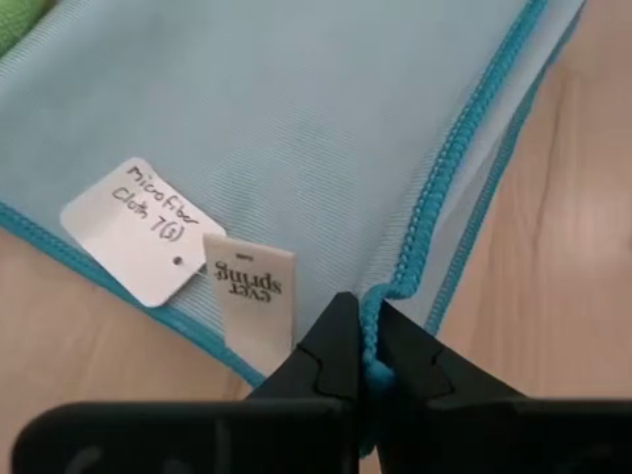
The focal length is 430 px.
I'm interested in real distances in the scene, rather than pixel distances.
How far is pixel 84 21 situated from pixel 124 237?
0.078 meters

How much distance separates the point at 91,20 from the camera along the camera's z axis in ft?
0.494

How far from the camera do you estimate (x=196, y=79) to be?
164mm

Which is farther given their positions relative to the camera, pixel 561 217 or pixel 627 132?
pixel 627 132

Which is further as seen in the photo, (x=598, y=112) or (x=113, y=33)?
(x=598, y=112)

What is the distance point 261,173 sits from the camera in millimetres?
162

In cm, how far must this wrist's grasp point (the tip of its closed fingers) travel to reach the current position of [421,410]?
5.1

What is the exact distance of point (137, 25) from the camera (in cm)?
15.9

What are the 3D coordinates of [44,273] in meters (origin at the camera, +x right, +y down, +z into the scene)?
(-0.089, 0.012, 0.139)

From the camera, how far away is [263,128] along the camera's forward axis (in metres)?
0.166

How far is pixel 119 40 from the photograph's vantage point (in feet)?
0.508

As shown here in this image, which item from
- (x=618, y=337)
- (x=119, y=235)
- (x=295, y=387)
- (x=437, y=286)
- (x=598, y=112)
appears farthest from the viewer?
(x=598, y=112)

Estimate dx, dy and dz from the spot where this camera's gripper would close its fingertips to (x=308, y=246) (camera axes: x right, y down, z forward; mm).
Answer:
(-14, -16, 49)

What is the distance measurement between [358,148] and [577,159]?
5.03 inches

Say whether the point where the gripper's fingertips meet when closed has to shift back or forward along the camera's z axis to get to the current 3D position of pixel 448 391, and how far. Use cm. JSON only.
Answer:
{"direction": "back", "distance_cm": 5.0}

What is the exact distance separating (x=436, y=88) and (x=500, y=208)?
2.48 inches

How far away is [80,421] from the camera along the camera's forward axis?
0.035 meters

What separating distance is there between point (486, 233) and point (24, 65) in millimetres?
190

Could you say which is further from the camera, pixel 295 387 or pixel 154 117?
pixel 154 117

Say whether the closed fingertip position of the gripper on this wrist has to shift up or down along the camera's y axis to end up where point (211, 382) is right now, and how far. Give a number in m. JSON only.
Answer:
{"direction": "down", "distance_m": 0.030}

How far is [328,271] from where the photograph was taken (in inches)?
6.19

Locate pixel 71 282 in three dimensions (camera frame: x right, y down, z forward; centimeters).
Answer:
(-8.1, 1.5, 14.1)

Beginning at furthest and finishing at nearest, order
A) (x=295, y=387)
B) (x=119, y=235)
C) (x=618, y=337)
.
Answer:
(x=618, y=337)
(x=119, y=235)
(x=295, y=387)

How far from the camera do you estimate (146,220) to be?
0.479 feet

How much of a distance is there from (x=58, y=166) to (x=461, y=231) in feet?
0.515

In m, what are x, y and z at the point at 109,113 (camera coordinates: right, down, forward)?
(-0.073, -0.044, 0.152)

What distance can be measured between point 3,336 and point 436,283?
15.4 centimetres
